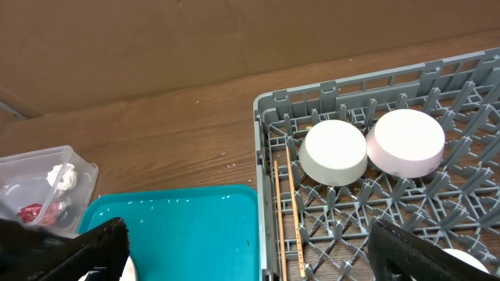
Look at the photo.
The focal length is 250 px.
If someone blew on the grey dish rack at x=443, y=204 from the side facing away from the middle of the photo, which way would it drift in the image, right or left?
left
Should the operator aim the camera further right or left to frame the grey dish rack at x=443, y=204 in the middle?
right
